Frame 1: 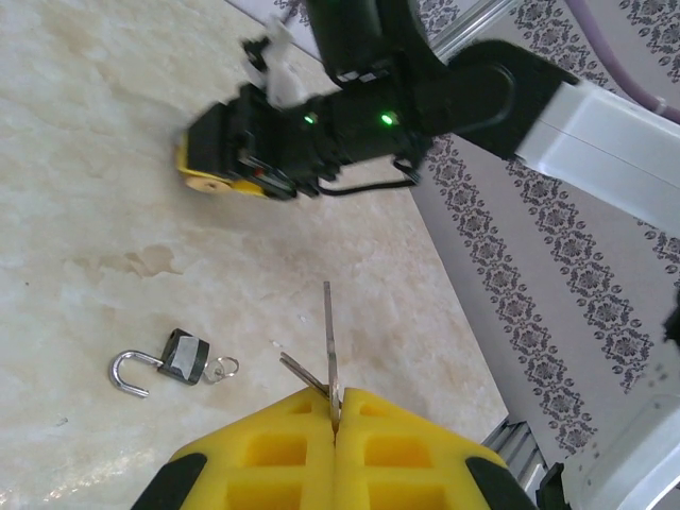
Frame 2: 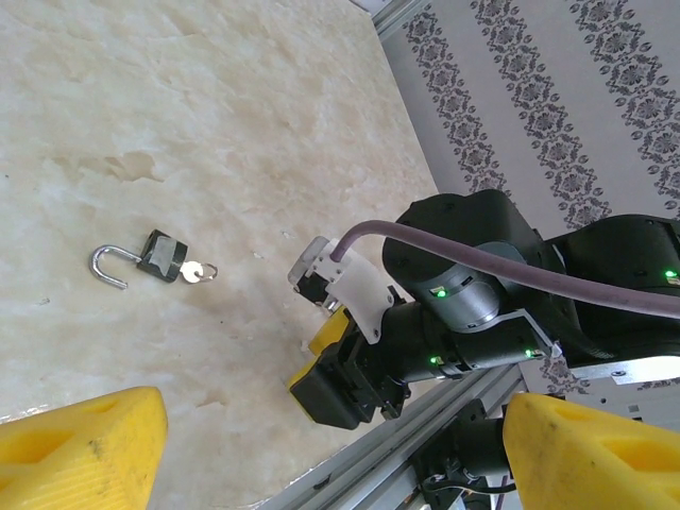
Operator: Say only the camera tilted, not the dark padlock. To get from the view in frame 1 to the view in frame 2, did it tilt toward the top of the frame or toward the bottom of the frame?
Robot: Toward the bottom of the frame
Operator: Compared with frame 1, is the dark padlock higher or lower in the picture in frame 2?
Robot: Higher
